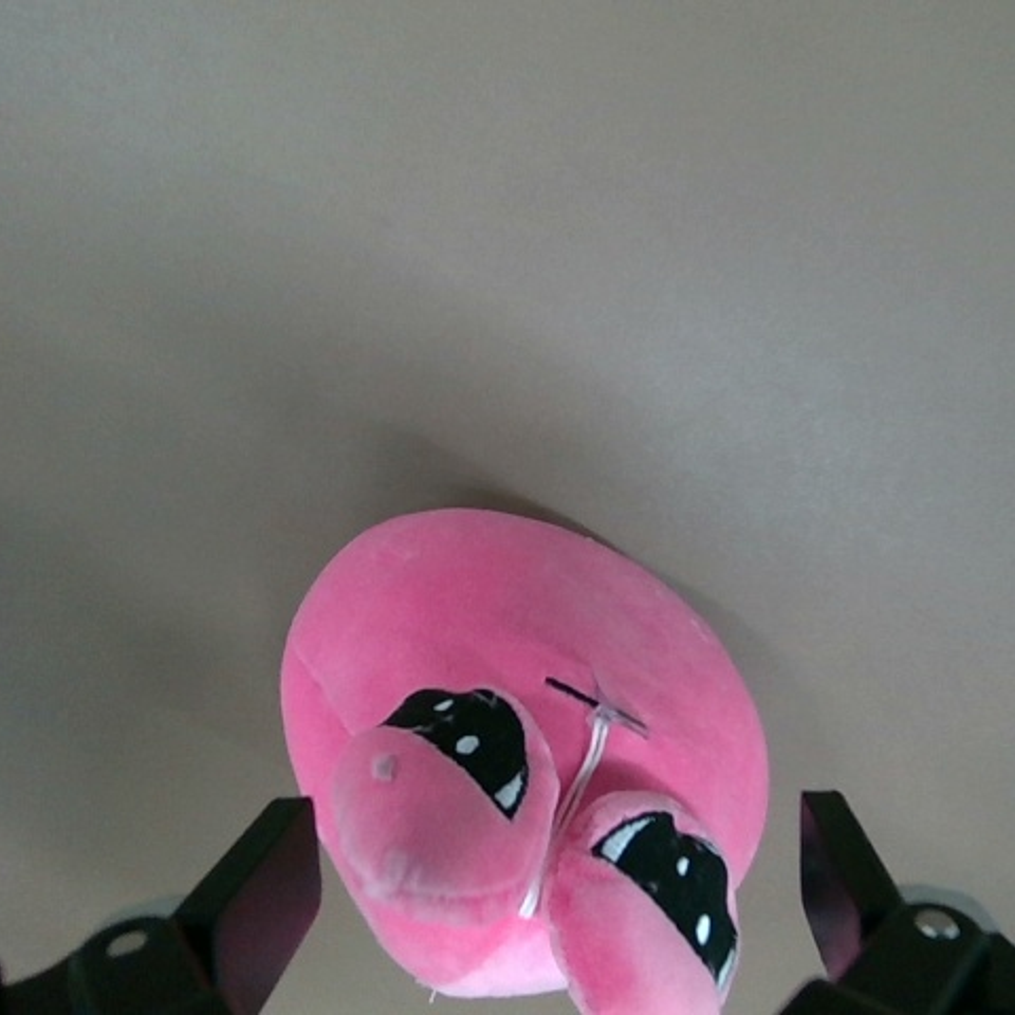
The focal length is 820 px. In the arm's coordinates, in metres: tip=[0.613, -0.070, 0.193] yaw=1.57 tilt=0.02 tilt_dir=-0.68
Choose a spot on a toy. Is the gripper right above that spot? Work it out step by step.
Toy: at (527, 739)
Spot straight below the gripper: (573, 706)
Error right in the image ≈ -0.011 m
Error up in the image ≈ -0.002 m
Image right, in the arm's axes = (cos(yaw), sin(yaw)) = (cos(1.57), sin(1.57)) = (0.001, 1.000)
Image up, in the arm's axes = (-sin(yaw), cos(yaw)) = (-1.000, 0.001)
Move = error right × image right + error up × image up = -0.011 × (0.001, 1.000) + (-0.002) × (-1.000, 0.001) = (0.002, -0.011) m
Goal = tip + move = (0.613, -0.070) + (0.002, -0.011) = (0.615, -0.081) m
Distance to move = √(0.002² + (-0.011)²) = 0.011 m
Lined up (within 0.02 m)? 0.011 < 0.02, so yes
